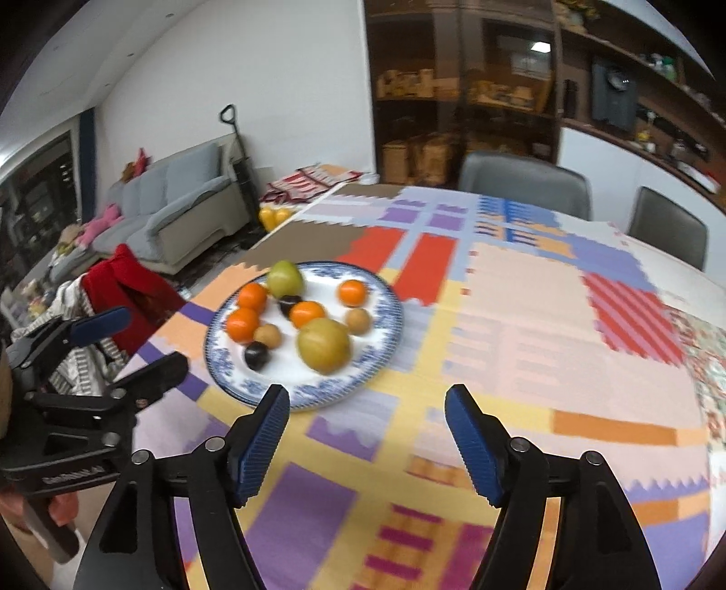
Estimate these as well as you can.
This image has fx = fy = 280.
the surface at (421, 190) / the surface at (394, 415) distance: 563 mm.
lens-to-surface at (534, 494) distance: 52 mm.
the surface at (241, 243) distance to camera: 2010 mm.
